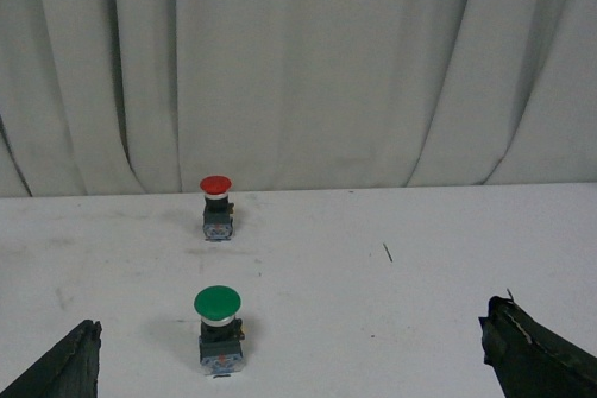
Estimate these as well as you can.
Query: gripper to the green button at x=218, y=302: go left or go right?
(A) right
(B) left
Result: (B)
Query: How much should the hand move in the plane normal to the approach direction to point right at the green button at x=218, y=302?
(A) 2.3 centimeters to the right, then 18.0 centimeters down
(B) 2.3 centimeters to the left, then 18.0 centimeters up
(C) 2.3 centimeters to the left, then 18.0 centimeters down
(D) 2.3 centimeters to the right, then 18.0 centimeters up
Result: (C)
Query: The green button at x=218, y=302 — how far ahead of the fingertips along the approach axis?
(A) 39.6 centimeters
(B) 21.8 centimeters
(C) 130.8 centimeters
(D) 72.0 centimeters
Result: (B)
